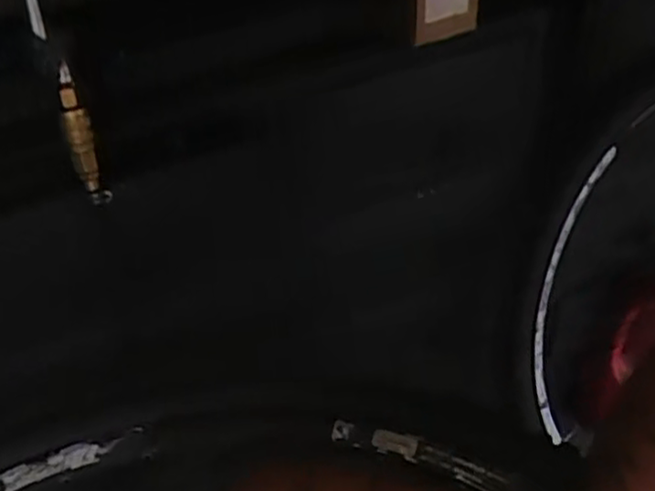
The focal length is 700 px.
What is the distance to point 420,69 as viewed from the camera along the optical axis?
2.258 ft

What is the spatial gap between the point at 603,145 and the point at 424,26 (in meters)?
0.307

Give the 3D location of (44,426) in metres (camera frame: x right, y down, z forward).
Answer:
(-0.234, 0.150, 0.580)

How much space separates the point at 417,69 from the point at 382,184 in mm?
150

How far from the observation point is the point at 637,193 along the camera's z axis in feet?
3.521

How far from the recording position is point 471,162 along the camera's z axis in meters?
0.857

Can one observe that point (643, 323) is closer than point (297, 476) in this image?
No

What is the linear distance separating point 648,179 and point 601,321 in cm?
27.0

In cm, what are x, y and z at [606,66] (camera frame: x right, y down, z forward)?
(35.4, -22.8, 89.2)

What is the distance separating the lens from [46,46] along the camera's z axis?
0.463m

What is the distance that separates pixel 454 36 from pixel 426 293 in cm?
36.1

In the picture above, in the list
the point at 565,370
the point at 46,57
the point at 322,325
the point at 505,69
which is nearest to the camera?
the point at 46,57

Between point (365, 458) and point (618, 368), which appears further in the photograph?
point (618, 368)

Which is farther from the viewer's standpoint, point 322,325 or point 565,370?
point 565,370

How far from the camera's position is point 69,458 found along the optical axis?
20.03 inches

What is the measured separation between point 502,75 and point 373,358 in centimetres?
40.2

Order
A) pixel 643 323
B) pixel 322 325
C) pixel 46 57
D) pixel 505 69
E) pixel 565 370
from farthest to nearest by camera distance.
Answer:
pixel 565 370 → pixel 643 323 → pixel 322 325 → pixel 505 69 → pixel 46 57

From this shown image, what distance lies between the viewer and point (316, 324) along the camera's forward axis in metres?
0.904

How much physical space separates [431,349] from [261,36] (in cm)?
48.5

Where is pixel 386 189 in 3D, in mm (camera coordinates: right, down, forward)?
(68, -64, 802)

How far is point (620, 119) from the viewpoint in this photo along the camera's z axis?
2.799 feet

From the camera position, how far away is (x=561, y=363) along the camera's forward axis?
4.027ft

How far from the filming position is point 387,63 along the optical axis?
2.071 feet
